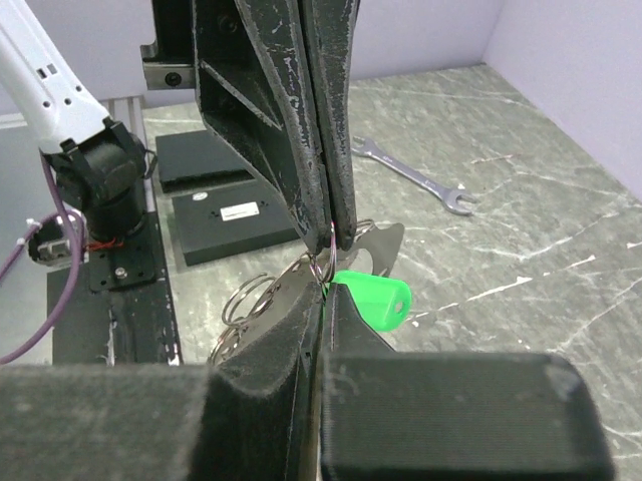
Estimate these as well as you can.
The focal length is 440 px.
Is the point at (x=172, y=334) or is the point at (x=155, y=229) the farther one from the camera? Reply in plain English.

The point at (x=155, y=229), it's more distant.

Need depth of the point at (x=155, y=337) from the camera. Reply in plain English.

47.5 cm from the camera.

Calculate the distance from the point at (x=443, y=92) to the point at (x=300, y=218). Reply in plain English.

approx 78.1 cm

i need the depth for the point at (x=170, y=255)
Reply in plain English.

About 54.8 cm from the camera.

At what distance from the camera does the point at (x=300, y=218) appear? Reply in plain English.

13.7 cm or so.

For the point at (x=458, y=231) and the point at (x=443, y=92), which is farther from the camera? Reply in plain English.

The point at (x=443, y=92), I'd say.

